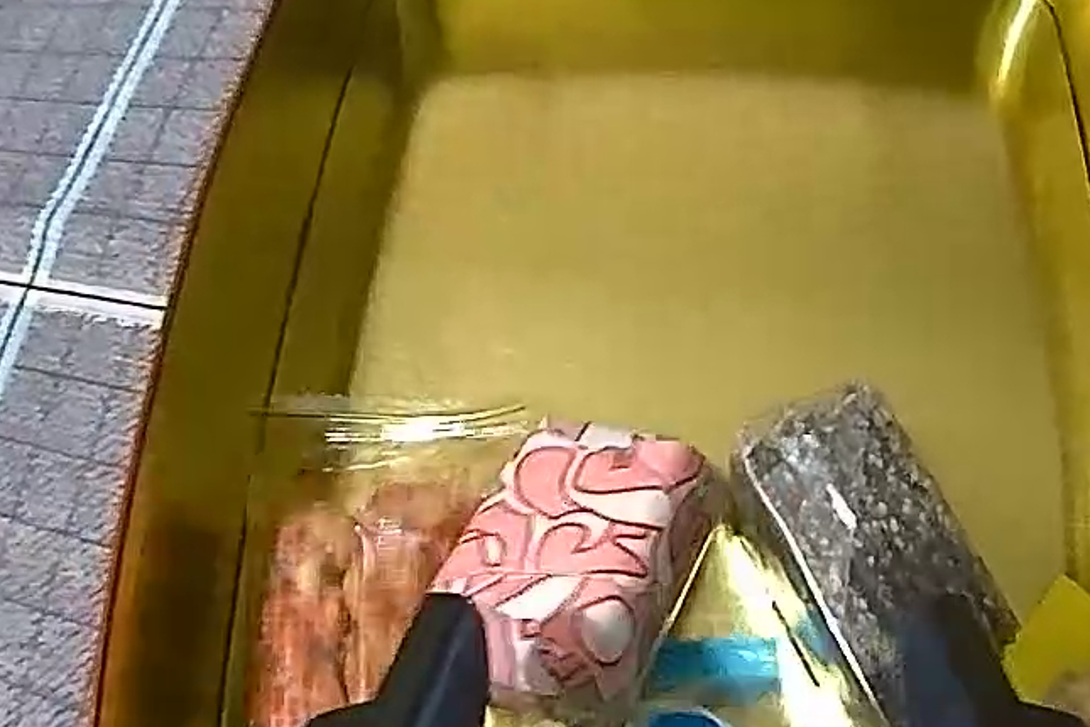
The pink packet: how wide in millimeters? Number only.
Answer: 35
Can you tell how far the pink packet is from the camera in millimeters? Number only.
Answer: 154
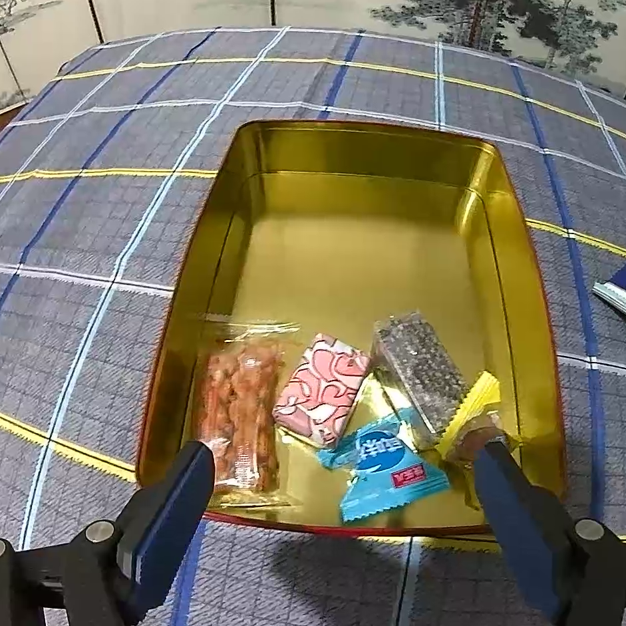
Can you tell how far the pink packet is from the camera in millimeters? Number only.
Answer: 179
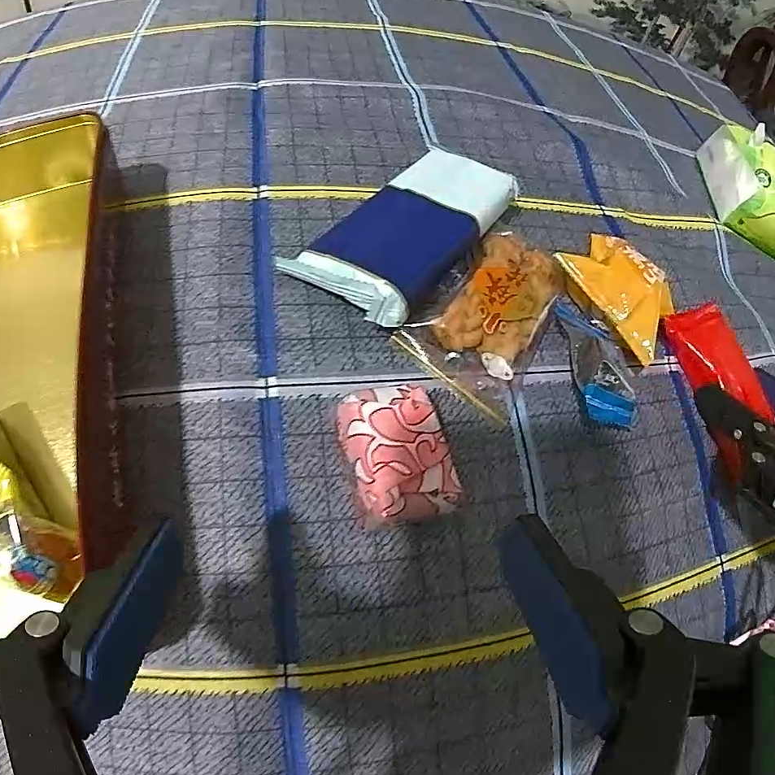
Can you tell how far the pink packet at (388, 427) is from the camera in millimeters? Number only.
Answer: 170
